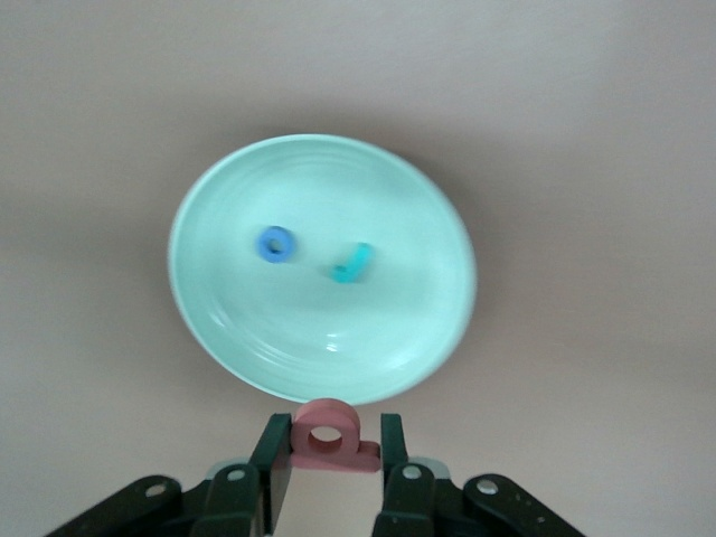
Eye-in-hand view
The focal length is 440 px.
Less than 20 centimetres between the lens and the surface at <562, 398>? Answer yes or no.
no
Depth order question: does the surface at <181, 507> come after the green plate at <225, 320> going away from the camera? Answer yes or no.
no
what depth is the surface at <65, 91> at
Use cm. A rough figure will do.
about 27 centimetres
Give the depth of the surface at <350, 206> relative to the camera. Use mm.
about 280 millimetres
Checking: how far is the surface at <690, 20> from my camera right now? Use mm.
about 229 millimetres
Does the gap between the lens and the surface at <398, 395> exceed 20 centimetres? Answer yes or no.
yes
